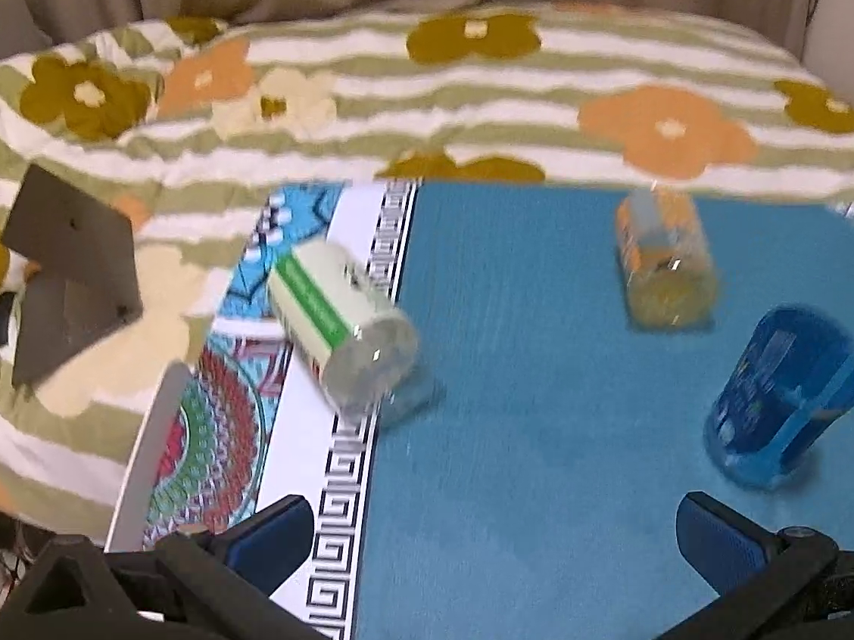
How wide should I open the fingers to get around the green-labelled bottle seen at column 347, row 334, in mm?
About 56 mm.
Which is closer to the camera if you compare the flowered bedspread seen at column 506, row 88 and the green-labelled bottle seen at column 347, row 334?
The green-labelled bottle.
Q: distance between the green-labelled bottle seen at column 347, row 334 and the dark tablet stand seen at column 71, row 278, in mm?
About 503 mm.
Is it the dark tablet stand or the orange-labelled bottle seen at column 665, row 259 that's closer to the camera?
The orange-labelled bottle.
